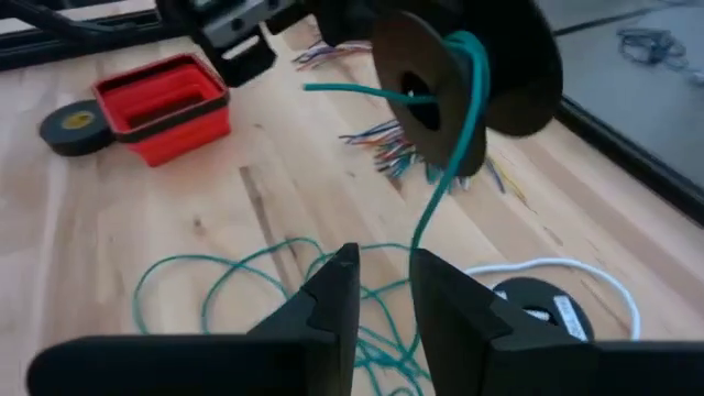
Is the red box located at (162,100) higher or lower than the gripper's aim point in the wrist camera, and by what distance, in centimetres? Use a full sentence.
Seen from the wrist camera, the red box located at (162,100) sits off the gripper axis vertically, at 1.8 cm up.
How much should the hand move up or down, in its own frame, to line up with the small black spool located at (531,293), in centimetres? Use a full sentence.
On the wrist cam picture, the small black spool located at (531,293) is away from where the fingers aim, vertically, by 8.9 cm down.
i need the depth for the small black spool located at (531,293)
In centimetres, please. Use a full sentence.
From where the picture was taken, the small black spool located at (531,293) is about 24.2 cm away.
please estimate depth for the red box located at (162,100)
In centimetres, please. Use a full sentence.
The red box located at (162,100) is at a depth of 41.9 cm.
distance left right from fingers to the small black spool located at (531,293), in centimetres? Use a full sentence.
The horizontal offset in the image from the tool tip to the small black spool located at (531,293) is 11.1 cm right.
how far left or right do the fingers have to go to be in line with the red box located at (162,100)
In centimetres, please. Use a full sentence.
The left/right gap between the gripper fingers and the red box located at (162,100) measures 23.8 cm left.
